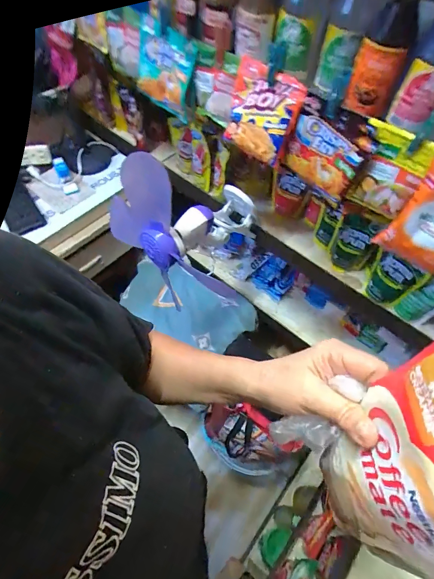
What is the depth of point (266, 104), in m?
0.508
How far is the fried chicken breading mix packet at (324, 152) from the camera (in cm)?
51.6
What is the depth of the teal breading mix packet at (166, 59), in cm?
62.1
